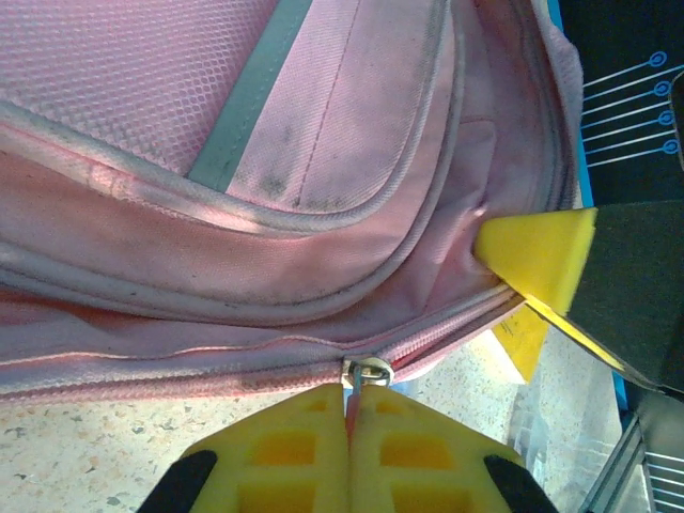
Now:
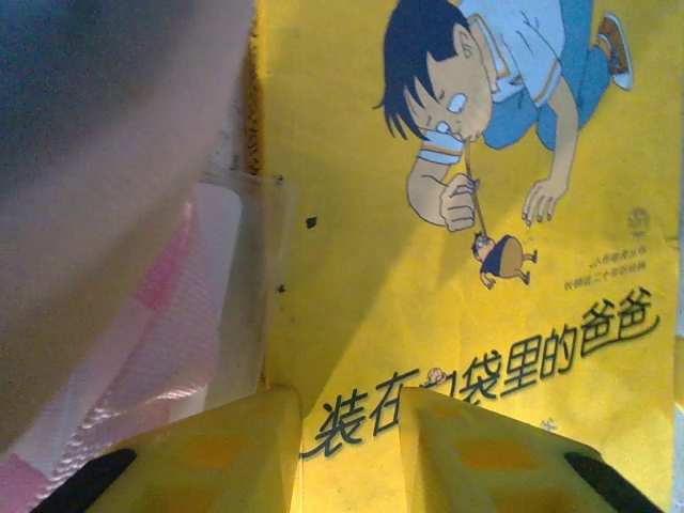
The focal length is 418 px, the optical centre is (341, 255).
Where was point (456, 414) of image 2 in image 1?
on the gripper
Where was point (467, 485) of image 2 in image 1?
on the gripper
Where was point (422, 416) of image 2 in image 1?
on the gripper
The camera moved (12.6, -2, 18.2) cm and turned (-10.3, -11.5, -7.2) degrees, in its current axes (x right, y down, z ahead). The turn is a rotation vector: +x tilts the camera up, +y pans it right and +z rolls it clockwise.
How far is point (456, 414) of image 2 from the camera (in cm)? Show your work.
In image 1: it moves with the camera, so can't triangulate
Estimated depth ≈ 7.5 cm
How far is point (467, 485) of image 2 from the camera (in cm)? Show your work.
In image 1: it moves with the camera, so can't triangulate
Estimated depth ≈ 5.5 cm
